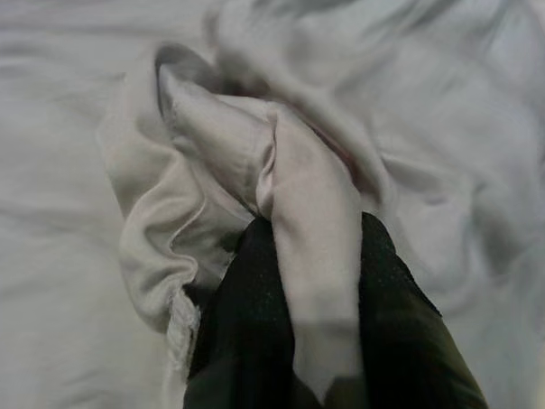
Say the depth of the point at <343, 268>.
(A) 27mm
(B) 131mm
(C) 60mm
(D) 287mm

(C)

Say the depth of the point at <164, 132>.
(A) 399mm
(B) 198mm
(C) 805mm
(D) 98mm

(D)

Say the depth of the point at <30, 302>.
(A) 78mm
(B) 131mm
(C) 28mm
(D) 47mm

(B)

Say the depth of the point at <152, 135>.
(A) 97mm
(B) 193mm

(A)

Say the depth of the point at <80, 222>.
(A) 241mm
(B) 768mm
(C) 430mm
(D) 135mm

(D)

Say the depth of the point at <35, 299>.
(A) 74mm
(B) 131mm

(B)

